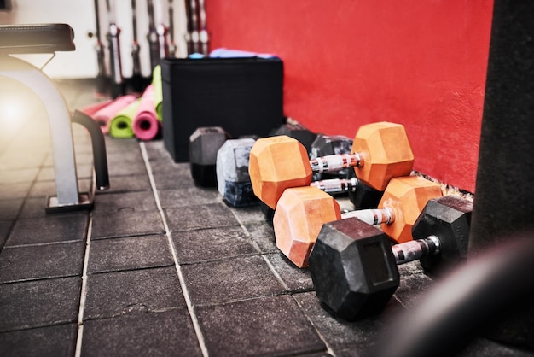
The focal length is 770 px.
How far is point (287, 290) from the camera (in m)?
1.50
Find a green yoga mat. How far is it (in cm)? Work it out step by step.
Position in the image: (158, 91)
Opposite edges: (156, 66), (159, 120)
Apparent size = sqrt((159 - 156)^2 + (120 - 66)^2) = 54 px
Actual size ≈ 19.7 cm
Distance = focal length * actual size / apparent size = 770 * 19.7 / 54 = 280.9 cm
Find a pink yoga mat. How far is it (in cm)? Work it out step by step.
Position in the image: (146, 117)
Opposite edges: (145, 139), (148, 84)
Apparent size = sqrt((148 - 145)^2 + (139 - 84)^2) = 55 px
Actual size ≈ 19.3 cm
Distance = focal length * actual size / apparent size = 770 * 19.3 / 55 = 270.2 cm
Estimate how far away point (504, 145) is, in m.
1.29
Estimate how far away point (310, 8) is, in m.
2.31
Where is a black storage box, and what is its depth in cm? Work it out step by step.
Position in the image: (219, 98)
Opposite edges: (163, 108), (282, 85)
Apparent size = sqrt((282 - 163)^2 + (108 - 85)^2) = 121 px
Actual size ≈ 37.9 cm
Distance = focal length * actual size / apparent size = 770 * 37.9 / 121 = 241.2 cm
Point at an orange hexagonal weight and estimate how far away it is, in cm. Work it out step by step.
Position in the image: (302, 220)
Opposite edges: (287, 256), (316, 188)
Apparent size = sqrt((316 - 287)^2 + (256 - 188)^2) = 74 px
Actual size ≈ 15.1 cm
Distance = focal length * actual size / apparent size = 770 * 15.1 / 74 = 157.1 cm
